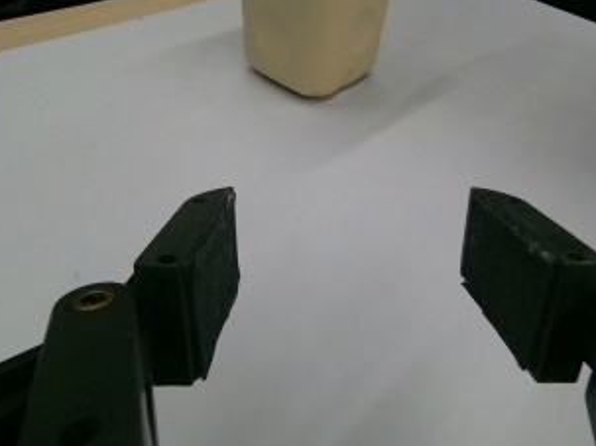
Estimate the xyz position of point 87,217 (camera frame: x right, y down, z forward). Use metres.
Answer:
(-0.108, -0.003, 0.226)

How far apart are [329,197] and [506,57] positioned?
0.839 feet

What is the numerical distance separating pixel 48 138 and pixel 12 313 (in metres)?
0.123

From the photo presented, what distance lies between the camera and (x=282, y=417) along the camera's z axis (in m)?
0.163

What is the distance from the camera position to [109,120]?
0.923ft

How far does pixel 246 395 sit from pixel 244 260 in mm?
66

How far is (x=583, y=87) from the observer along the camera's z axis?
1.144ft

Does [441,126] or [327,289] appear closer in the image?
[327,289]

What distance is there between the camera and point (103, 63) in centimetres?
32.7

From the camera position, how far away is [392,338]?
0.187 m

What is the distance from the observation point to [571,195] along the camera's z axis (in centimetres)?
25.6

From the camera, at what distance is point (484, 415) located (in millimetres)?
166

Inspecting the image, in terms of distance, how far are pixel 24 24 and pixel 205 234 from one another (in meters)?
0.437

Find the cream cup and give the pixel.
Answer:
[315, 32]

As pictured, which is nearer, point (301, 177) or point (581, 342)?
point (581, 342)

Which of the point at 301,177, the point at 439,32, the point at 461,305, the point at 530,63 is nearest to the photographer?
the point at 461,305

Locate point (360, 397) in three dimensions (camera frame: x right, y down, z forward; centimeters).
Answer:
(2.5, 7.0, 16.9)

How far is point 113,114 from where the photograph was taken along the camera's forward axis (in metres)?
0.286
